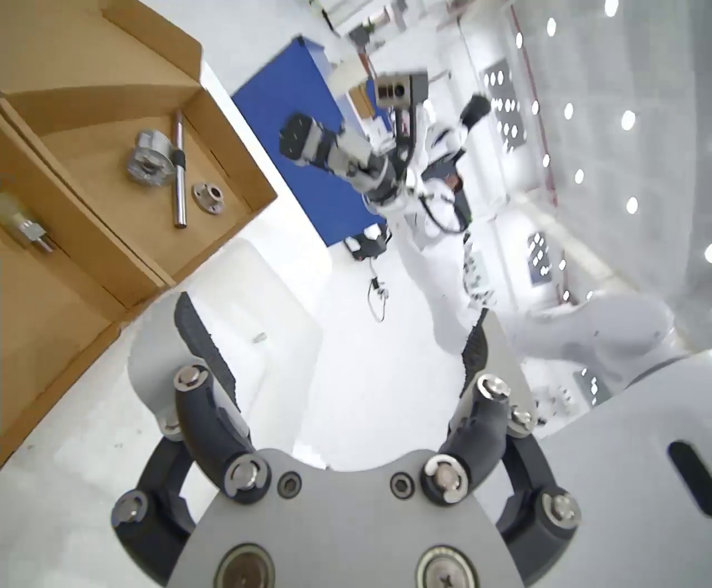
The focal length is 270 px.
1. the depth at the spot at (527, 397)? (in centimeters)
The spot at (527, 397) is at a depth of 8.6 cm.
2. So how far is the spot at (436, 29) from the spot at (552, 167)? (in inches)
A straight line from the spot at (436, 29) to the spot at (552, 167) would be 166.9 in long.
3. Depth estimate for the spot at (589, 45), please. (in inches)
Looking through the camera, the spot at (589, 45) is about 156.5 in away.
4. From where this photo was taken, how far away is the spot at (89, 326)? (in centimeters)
Looking through the camera, the spot at (89, 326) is about 24.6 cm away.
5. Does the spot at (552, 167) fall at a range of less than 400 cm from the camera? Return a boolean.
False
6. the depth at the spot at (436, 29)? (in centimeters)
The spot at (436, 29) is at a depth of 563.8 cm.
